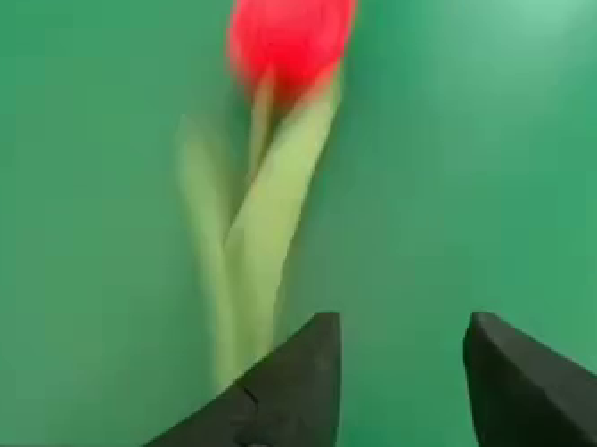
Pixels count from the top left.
[request] What's the length of the vector from the surface at (16, 262) to the surface at (91, 212)? No need to be exact. Reply in plain English.
[reply] Straight-line distance, the surface at (16, 262) to the surface at (91, 212): 1 in.
[request] Estimate depth: the surface at (16, 262). No need to be exact. Use a full sentence.
[reply] Looking through the camera, the surface at (16, 262) is about 6 in away.
[request] Range to the surface at (145, 225)? No need to be exact. Use a full sentence.
[reply] In this image, the depth of the surface at (145, 225) is roughly 6 in.
[request] In this picture, how far from the camera is the surface at (307, 38)? No need to be exact. Use a full sentence.
[reply] The camera is separated from the surface at (307, 38) by 6 in.
[request] What's the distance from my viewpoint to the surface at (148, 173)? No need to be exact. Use a full sentence.
[reply] The surface at (148, 173) has a depth from the camera of 7 in.
[request] What is the distance between the camera and the surface at (346, 310)? No need to be exact. Use a full sentence.
[reply] The surface at (346, 310) is at a depth of 6 in.
